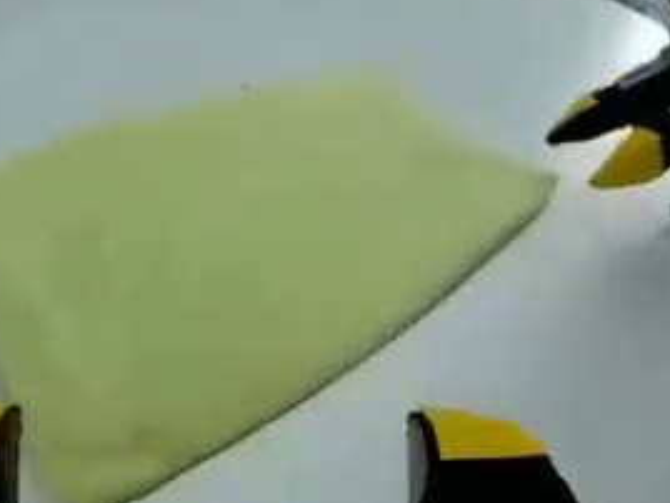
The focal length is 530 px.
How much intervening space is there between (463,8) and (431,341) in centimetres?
71.0

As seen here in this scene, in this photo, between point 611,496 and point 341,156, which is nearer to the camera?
point 611,496

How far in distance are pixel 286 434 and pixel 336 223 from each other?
132 mm

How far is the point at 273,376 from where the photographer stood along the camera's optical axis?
21.5 cm

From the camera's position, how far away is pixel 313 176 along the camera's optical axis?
326 mm

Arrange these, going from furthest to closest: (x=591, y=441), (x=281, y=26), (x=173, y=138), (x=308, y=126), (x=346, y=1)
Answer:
(x=346, y=1), (x=281, y=26), (x=308, y=126), (x=173, y=138), (x=591, y=441)

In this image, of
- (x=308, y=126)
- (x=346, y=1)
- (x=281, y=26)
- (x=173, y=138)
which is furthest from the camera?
(x=346, y=1)

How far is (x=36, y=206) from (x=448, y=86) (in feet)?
1.29

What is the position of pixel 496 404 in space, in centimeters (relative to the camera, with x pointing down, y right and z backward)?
(7.0, 7.6, -23.1)

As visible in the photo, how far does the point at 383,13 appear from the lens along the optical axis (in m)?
0.66

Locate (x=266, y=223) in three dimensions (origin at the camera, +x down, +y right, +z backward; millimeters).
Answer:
(-15, -37, -283)

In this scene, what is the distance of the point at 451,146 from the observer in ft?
1.30

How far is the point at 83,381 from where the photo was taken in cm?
18.7

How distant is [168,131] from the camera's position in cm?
33.0

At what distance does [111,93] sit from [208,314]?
0.22 m

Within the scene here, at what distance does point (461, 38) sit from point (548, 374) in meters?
0.52

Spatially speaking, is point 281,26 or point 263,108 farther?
point 281,26

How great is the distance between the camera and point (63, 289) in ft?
0.71

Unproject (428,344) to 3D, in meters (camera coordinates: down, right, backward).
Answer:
(0.044, 0.046, -0.249)

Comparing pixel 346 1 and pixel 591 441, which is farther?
pixel 346 1

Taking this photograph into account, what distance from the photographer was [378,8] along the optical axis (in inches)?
26.60

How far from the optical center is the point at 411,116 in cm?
42.2

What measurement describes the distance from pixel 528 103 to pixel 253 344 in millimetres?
422
